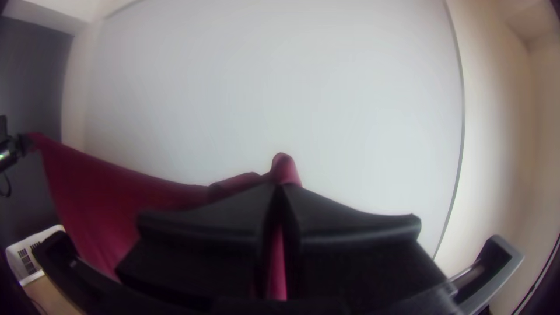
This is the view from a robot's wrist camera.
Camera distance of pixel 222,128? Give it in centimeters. about 62.1 centimeters
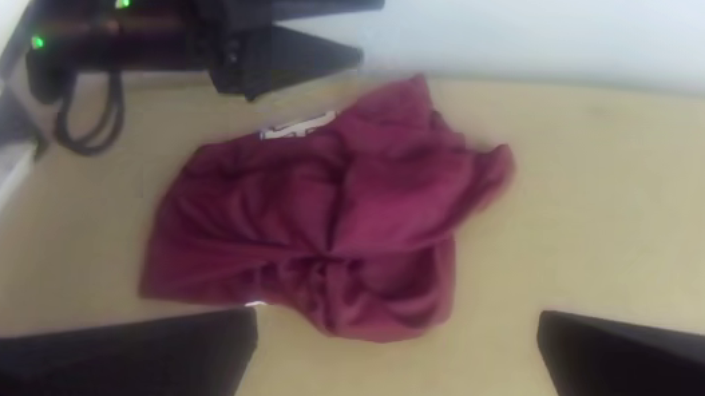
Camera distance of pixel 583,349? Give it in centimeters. about 8.0 centimeters
